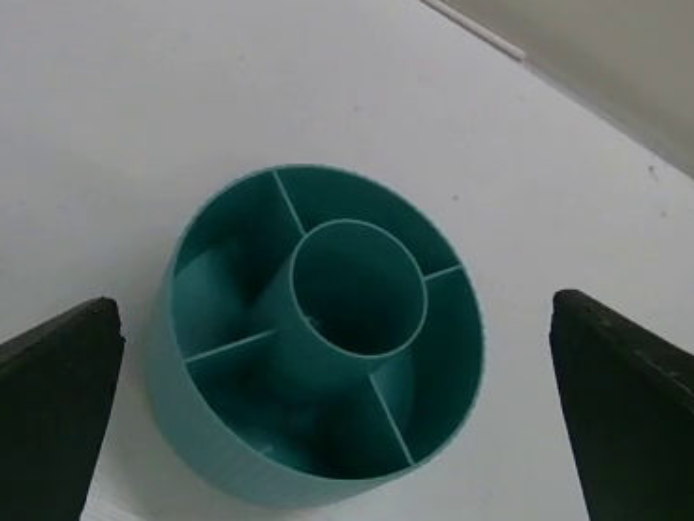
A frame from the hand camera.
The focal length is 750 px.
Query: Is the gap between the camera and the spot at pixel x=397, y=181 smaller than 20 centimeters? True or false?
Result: False.
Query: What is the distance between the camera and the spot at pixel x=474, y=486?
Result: 42.4 centimeters.
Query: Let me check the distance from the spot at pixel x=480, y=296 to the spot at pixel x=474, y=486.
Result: 12.2 centimeters.
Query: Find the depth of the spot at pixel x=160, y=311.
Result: 31.4 centimeters.
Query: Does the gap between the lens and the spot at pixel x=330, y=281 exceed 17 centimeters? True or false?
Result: True.
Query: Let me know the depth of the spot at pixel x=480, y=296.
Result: 48.7 centimeters.
